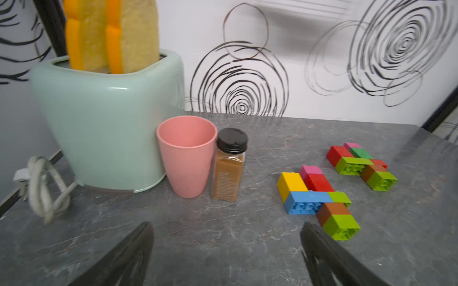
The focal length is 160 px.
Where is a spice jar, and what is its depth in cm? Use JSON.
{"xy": [229, 163], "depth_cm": 21.5}
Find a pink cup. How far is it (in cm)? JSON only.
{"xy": [186, 154], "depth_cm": 19.2}
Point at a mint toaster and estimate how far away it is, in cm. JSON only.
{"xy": [106, 118], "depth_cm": 17.3}
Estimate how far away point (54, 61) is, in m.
0.177
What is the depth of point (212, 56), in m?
0.447
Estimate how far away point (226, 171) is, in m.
0.222
